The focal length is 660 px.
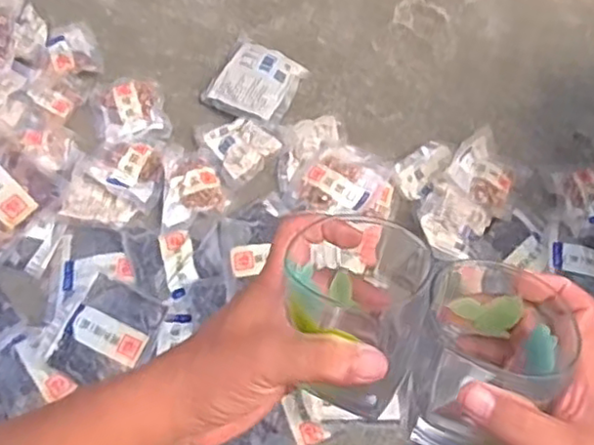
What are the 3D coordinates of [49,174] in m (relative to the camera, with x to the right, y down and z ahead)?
(-0.360, -0.073, 0.962)

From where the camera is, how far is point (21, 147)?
96.9 centimetres

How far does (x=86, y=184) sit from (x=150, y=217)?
0.365 feet

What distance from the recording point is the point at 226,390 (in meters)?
0.358

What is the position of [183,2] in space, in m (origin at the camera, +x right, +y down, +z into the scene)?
(-0.197, -0.381, 1.111)

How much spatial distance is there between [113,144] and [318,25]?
390 millimetres

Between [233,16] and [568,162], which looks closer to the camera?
[568,162]

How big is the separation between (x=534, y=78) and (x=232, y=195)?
51.7 cm

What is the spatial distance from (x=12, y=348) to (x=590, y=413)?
747mm

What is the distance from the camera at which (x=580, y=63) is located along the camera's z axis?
1.048 m

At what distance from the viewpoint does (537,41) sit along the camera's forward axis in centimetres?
106.3

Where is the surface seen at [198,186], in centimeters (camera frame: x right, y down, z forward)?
(-14.3, -5.4, 96.3)

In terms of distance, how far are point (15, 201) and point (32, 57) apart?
264 mm

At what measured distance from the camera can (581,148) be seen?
3.283 ft

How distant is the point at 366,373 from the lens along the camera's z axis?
34.4 cm

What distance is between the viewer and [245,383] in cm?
35.6

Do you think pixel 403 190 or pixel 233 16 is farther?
pixel 233 16

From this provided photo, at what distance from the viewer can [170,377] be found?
36.7 centimetres

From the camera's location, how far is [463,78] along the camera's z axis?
104.4 centimetres

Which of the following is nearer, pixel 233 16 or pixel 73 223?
pixel 73 223

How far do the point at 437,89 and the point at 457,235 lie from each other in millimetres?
256
